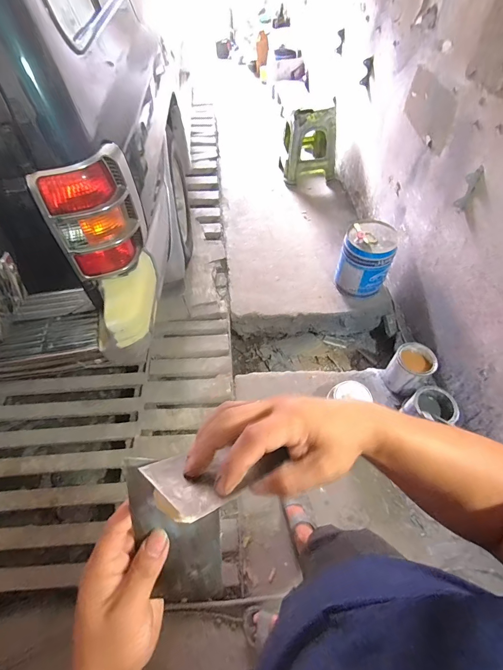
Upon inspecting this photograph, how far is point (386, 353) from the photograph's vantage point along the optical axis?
6.413ft

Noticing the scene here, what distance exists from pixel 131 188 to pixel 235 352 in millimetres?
1241

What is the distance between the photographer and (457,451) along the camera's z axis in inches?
11.78

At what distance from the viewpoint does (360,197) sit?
238.7 centimetres

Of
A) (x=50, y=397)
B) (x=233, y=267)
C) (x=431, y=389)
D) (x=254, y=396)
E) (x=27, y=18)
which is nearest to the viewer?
(x=27, y=18)

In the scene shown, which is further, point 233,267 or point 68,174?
point 233,267

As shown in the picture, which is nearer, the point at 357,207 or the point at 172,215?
the point at 172,215

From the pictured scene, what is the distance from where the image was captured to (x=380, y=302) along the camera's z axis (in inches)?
73.67

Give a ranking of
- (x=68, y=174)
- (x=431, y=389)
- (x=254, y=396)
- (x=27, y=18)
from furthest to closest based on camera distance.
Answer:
(x=254, y=396), (x=431, y=389), (x=68, y=174), (x=27, y=18)

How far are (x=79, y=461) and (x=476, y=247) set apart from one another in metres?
1.801

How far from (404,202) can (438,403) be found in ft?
3.546

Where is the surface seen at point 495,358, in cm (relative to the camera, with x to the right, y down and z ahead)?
(89.4, 8.5, 120.6)

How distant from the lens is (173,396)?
160.2 centimetres

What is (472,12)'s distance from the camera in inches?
46.21

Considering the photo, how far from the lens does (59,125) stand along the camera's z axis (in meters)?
0.718

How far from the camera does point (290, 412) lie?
244 mm

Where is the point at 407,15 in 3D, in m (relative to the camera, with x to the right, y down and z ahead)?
(0.768, -1.570, 1.618)

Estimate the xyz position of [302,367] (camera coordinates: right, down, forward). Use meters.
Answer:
(0.298, 0.193, 1.934)

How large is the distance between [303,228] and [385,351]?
42.27 inches

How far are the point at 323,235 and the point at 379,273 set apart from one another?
0.727 m

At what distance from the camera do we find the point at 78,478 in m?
1.525

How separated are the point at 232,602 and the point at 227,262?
176.6cm

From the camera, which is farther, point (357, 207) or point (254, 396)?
point (357, 207)
